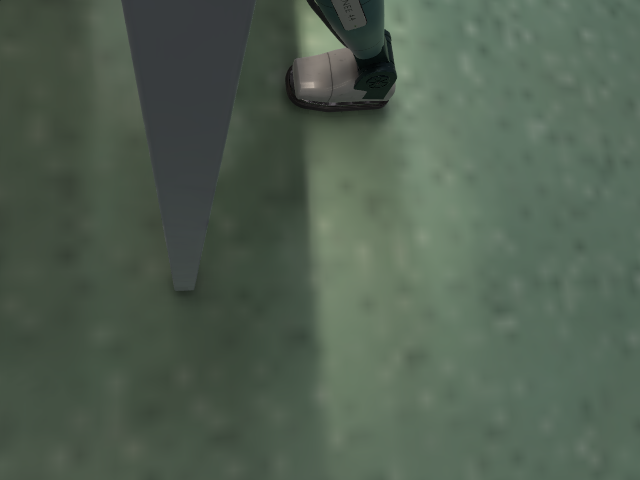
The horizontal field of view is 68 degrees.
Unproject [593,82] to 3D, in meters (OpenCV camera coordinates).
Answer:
(0.616, -0.355, 1.075)

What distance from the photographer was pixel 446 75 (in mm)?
968

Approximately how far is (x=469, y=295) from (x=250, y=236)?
0.417 m

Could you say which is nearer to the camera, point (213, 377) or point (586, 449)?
point (213, 377)

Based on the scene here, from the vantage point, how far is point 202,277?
0.760m

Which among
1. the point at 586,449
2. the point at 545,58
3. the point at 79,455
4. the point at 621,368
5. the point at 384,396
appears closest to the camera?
the point at 79,455

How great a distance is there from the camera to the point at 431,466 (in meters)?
0.800

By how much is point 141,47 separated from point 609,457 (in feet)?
3.525

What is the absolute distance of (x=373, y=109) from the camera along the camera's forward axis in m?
0.906

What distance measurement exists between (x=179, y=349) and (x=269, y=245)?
0.216 metres

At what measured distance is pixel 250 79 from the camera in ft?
2.788

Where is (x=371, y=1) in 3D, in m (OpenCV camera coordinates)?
(0.064, -0.295, 0.590)

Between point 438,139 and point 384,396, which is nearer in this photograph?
point 384,396

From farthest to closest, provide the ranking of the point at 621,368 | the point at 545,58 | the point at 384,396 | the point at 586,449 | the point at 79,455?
the point at 545,58
the point at 621,368
the point at 586,449
the point at 384,396
the point at 79,455

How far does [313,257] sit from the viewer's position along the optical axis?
816 mm

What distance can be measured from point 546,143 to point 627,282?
333mm

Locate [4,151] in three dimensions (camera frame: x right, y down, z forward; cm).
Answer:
(-47.4, -13.3, 71.8)

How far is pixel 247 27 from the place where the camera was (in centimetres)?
11.8

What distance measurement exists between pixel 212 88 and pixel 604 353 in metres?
1.026

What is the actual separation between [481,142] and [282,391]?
61.5 centimetres

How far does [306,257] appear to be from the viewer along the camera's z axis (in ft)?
2.667

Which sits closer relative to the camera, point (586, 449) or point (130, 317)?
point (130, 317)

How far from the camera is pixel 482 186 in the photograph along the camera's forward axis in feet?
3.080
